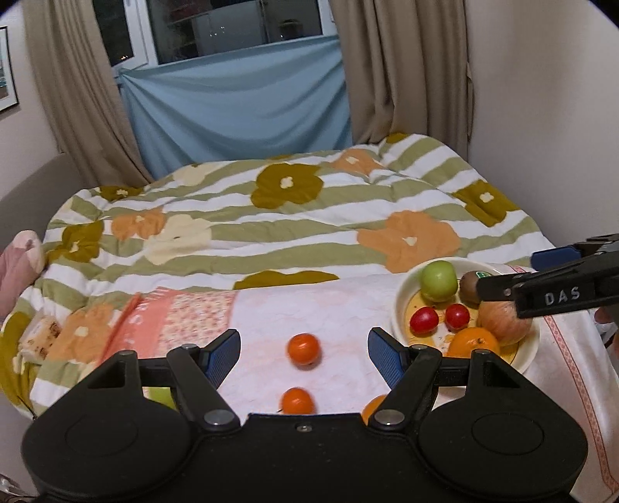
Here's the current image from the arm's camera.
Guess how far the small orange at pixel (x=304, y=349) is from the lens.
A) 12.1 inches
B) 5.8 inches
A

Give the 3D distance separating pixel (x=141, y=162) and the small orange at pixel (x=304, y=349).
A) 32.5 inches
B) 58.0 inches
B

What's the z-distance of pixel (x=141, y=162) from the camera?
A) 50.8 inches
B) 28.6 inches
A

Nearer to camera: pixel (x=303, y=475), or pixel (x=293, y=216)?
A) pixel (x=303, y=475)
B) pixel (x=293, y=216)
A

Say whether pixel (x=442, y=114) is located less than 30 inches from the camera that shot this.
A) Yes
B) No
B

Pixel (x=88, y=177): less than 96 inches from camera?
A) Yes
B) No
A

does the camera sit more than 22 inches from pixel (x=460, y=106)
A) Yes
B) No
A

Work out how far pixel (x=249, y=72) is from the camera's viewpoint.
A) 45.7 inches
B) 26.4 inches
A

